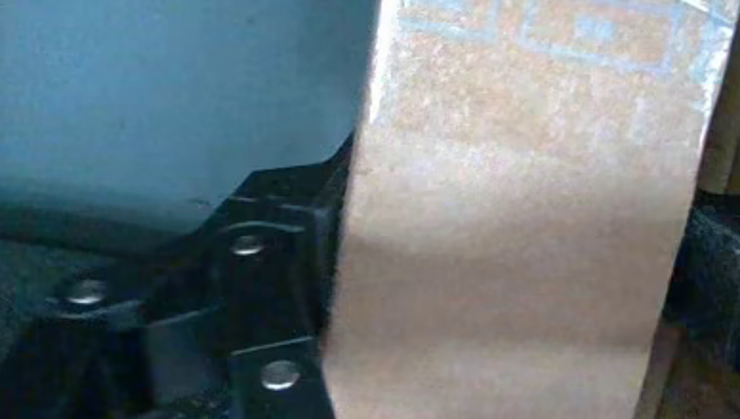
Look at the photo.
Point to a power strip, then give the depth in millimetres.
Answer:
Not in this picture
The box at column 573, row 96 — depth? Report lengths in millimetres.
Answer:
118
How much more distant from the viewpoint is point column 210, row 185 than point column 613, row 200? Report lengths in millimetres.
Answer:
168
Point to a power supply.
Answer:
Not in frame
